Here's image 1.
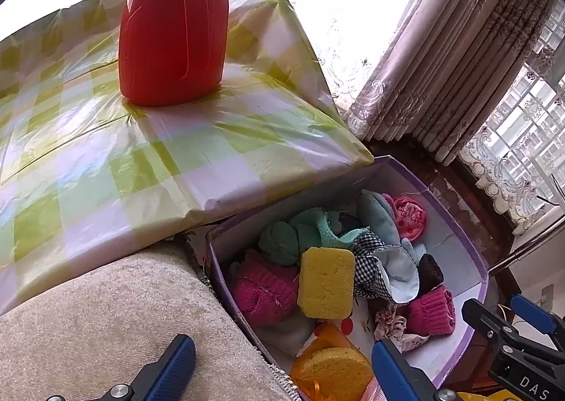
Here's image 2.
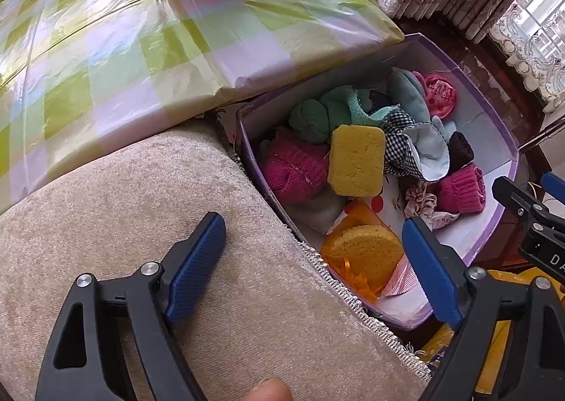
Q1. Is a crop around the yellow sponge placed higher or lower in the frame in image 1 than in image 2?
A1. Lower.

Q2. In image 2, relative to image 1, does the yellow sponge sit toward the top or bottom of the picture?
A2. Top.

